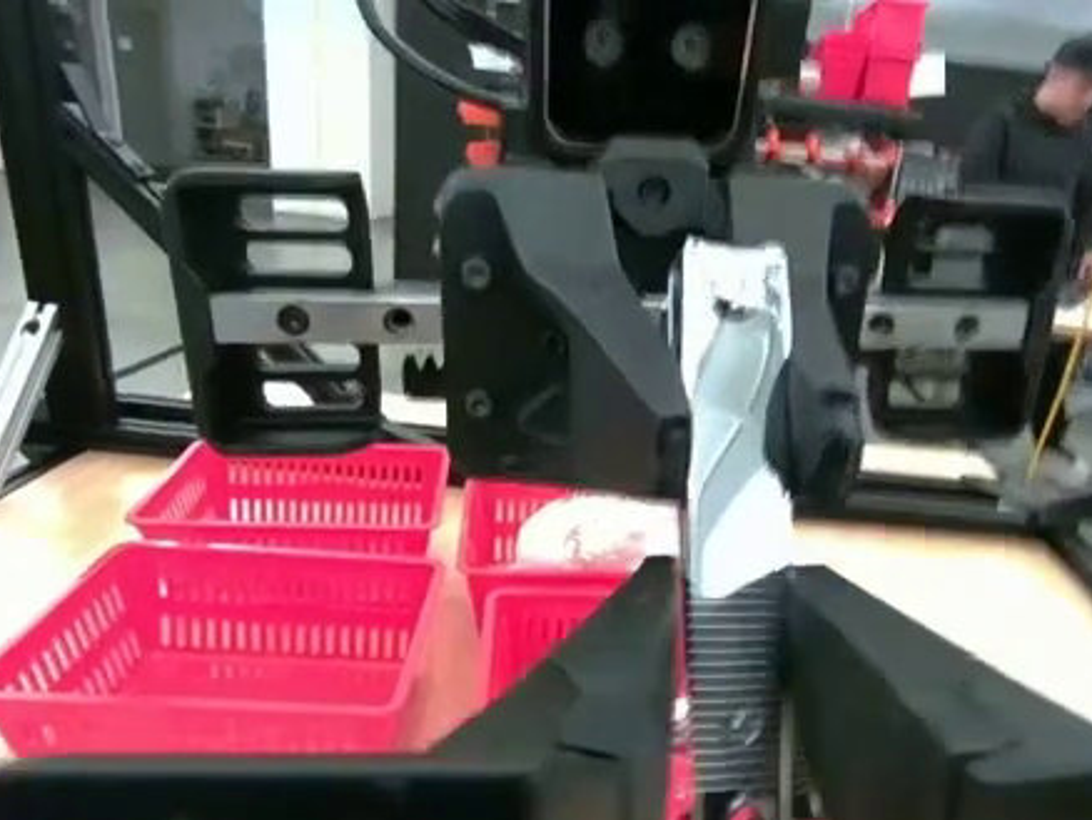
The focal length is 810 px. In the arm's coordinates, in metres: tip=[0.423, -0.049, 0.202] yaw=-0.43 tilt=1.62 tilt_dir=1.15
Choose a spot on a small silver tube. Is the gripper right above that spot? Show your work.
Small silver tube: pixel (726, 474)
Going straight down, the gripper lands at: (728, 588)
Offset right in the picture ≈ -0.002 m
Offset up in the picture ≈ 0.000 m
Picture right, in the arm's axes = (cos(yaw), sin(yaw)) = (cos(-0.43), sin(-0.43)) = (0.909, -0.417)
Picture up, in the arm's axes = (-sin(yaw), cos(yaw)) = (0.417, 0.909)
Move = offset right · picture right + offset up · picture up = -0.002 · (0.909, -0.417) + 0.000 · (0.417, 0.909) = (-0.002, 0.001) m
New position = tip + move = (0.423, -0.049) + (-0.002, 0.001) = (0.421, -0.048) m
Distance to move = √((-0.002)² + 0.001²) = 0.002 m
Lined up (within 0.02 m)? 0.002 < 0.02, so yes
